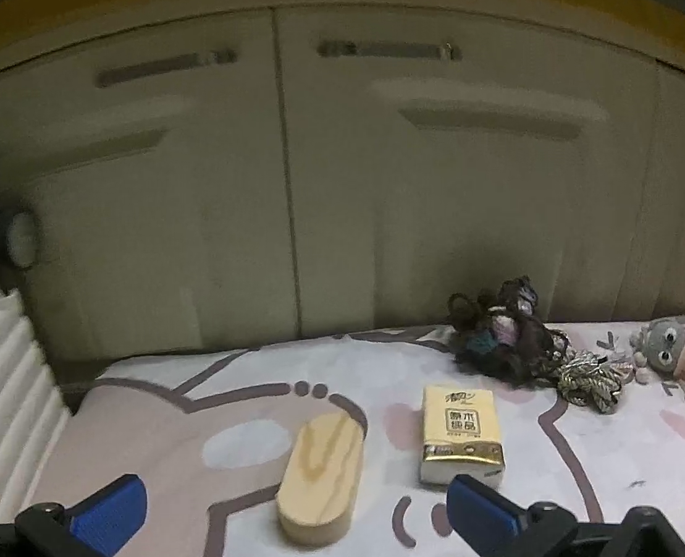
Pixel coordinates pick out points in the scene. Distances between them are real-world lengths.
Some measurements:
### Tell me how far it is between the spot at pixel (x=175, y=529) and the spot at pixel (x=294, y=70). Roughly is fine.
Somewhere around 328 mm.

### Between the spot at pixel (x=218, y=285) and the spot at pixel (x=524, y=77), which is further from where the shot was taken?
The spot at pixel (x=218, y=285) is the more distant one.

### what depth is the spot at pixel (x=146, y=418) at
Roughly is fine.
Looks like 329 mm.

